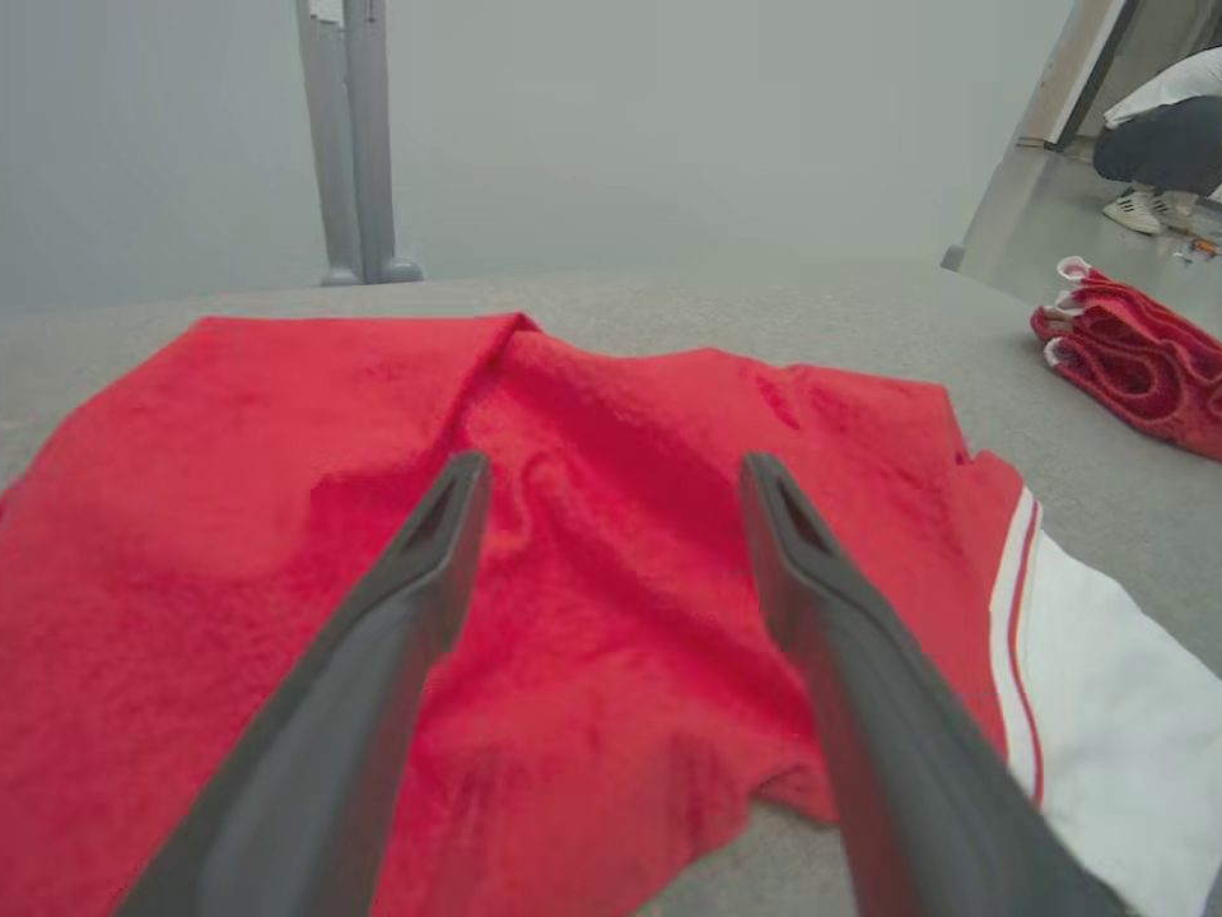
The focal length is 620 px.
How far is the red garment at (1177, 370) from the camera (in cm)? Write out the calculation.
Physical span ~ 6.4 cm
Edge pixels: (1146, 432), (1199, 329)
Apparent span = sqrt((1199 - 1146)**2 + (432 - 329)**2) = 116 px
Depth = focal length * physical span / apparent span = 620 * 6.4 / 116 = 34.2 cm
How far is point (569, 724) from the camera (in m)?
0.16
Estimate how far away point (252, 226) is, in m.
0.60
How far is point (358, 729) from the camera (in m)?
0.06
